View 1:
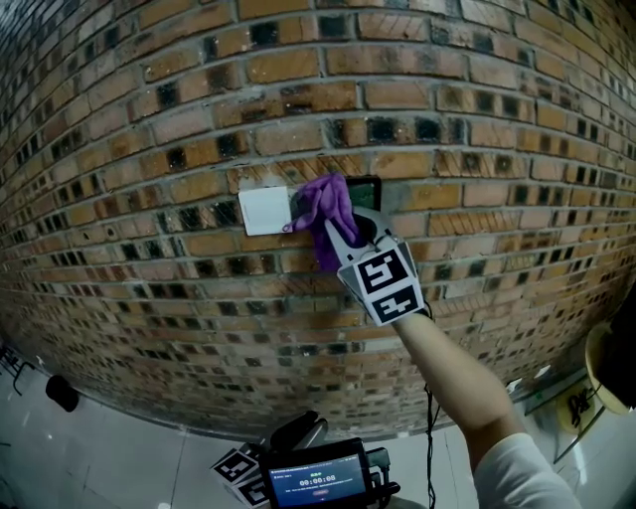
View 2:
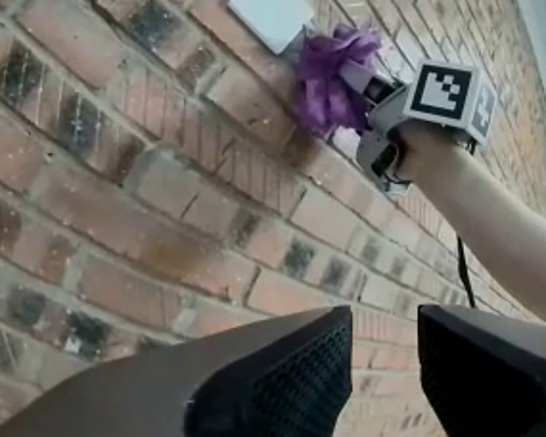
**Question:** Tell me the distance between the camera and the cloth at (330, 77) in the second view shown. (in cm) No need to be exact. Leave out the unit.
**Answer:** 34

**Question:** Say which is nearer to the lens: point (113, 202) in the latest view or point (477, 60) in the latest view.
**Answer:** point (113, 202) in the latest view

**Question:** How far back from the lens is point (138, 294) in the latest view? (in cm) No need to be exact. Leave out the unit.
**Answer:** 33

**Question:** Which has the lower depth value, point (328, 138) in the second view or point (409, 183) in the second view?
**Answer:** point (409, 183) in the second view

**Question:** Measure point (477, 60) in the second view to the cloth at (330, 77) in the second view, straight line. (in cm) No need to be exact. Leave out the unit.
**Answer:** 58

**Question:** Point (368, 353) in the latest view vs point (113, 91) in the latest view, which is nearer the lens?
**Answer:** point (113, 91) in the latest view

